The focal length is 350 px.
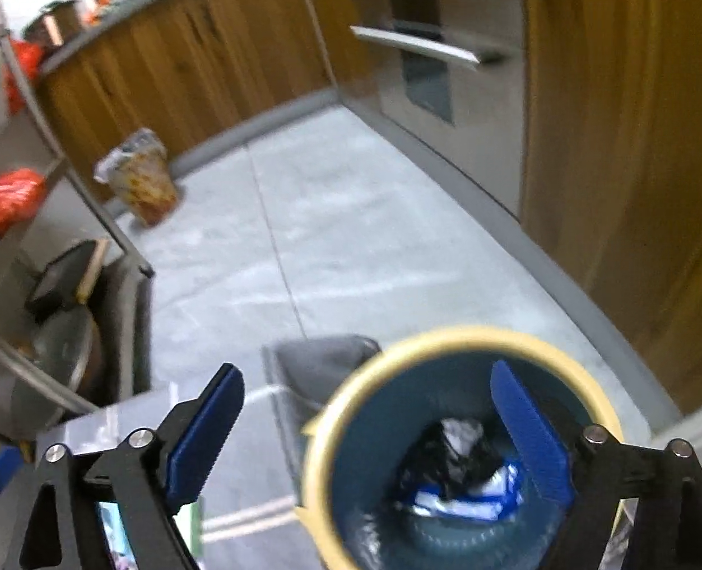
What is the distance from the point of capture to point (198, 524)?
25.9 centimetres

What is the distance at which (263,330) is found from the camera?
705mm

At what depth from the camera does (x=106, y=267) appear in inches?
33.28

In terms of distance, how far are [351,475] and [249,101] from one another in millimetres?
1356

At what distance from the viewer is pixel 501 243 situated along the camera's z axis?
0.670 metres

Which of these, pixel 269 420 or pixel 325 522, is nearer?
pixel 325 522

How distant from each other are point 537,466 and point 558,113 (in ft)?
1.409

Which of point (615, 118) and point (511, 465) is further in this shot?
point (511, 465)

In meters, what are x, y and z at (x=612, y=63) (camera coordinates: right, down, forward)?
(0.261, -0.223, 0.216)

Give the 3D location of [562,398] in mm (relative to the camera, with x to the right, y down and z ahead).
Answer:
(188, 105, 256)

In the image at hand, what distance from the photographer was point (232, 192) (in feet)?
3.646

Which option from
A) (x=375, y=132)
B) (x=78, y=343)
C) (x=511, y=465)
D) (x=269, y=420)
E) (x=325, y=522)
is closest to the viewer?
(x=325, y=522)

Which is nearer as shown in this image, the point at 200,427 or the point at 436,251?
the point at 200,427

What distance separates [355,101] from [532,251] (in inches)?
35.62

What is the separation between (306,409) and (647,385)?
1.599 ft

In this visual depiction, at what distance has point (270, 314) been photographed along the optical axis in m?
0.726

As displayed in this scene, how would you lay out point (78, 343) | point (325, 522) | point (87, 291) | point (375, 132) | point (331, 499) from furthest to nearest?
point (375, 132) → point (87, 291) → point (78, 343) → point (331, 499) → point (325, 522)

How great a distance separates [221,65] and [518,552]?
1.548m

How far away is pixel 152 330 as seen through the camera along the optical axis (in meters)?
0.797

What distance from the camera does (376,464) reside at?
0.368 meters

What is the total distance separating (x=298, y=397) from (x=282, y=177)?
2.875ft

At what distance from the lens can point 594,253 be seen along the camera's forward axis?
15.51 inches

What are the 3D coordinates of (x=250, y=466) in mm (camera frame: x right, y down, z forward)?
(-101, 179, 297)
